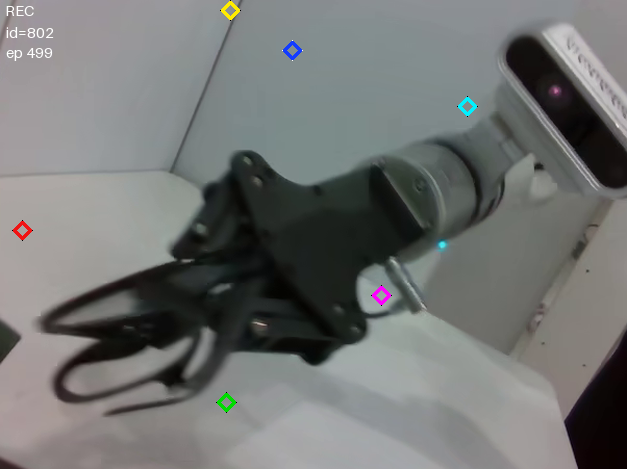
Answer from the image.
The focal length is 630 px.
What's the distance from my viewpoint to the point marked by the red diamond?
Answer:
51.0 cm
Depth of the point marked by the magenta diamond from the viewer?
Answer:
81.1 cm
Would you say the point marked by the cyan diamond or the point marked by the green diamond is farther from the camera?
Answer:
The point marked by the cyan diamond
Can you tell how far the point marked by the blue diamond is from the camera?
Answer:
83.3 cm
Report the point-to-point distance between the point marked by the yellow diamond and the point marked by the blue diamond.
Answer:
9.7 cm
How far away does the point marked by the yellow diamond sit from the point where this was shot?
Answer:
83.7 cm
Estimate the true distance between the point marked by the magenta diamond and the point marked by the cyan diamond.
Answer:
25.9 cm
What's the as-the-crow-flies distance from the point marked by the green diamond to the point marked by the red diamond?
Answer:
23.2 cm
